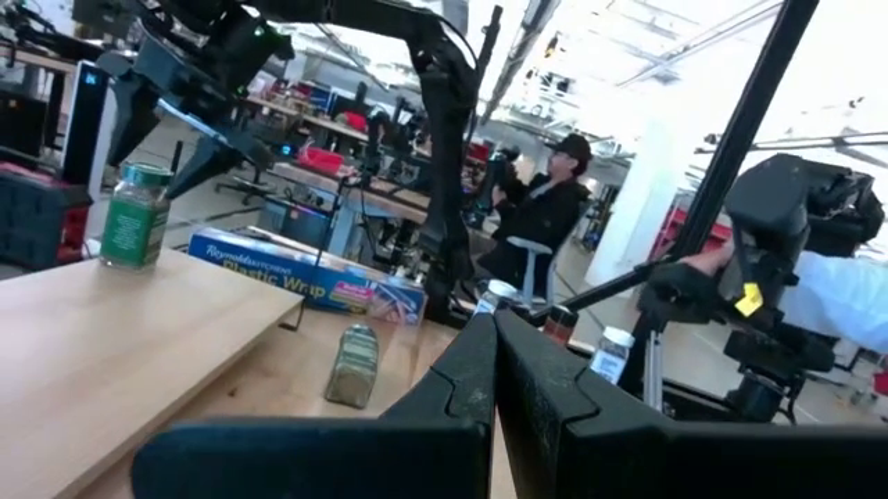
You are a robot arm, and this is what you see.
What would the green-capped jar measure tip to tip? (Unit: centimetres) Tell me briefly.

Around 10.6cm long.

